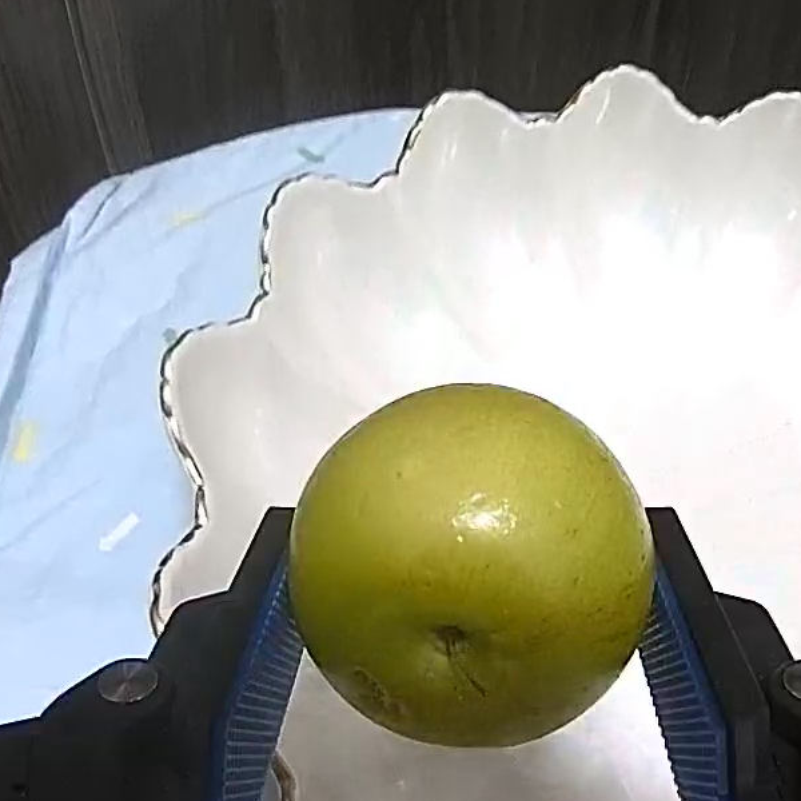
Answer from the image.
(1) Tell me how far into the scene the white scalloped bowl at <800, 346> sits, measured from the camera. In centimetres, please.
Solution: 27.3cm
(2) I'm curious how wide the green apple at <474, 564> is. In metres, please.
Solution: 0.044m
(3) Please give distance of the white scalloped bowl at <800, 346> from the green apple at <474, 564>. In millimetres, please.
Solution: 221mm
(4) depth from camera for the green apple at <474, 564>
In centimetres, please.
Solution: 8.6cm
